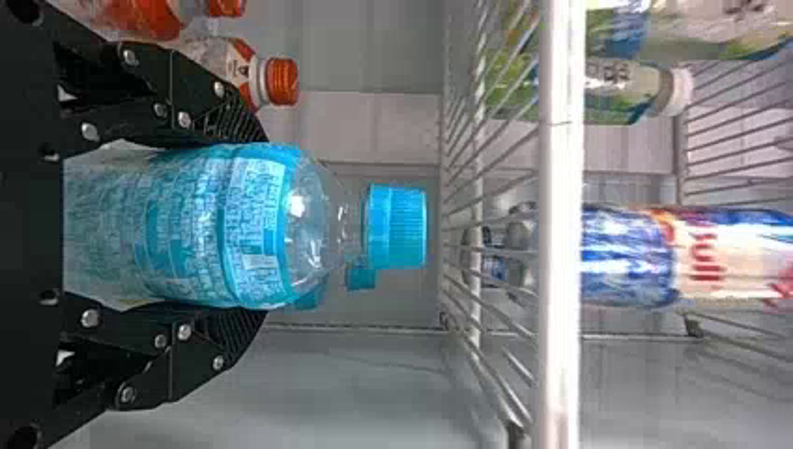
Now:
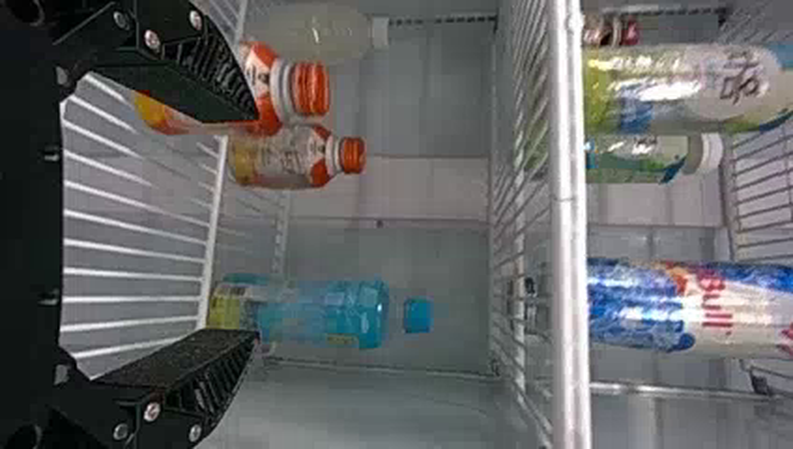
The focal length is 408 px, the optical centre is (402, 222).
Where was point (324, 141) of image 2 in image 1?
[246, 61]
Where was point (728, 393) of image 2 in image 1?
[663, 337]
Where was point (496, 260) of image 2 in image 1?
[447, 208]
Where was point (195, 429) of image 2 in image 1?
on the gripper
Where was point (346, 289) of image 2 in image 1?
hidden
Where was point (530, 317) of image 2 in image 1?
[486, 270]
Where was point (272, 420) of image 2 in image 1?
[185, 398]
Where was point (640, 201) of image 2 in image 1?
[595, 146]
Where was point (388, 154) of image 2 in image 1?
[324, 88]
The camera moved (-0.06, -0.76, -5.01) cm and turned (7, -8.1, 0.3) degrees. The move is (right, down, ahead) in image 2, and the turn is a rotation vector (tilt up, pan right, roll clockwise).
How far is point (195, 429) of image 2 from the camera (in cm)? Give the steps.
In image 1: it moves with the camera, so can't triangulate
Depth: about 14.2 cm
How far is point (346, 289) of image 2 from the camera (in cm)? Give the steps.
In image 1: hidden, so can't triangulate
Depth: about 36.8 cm
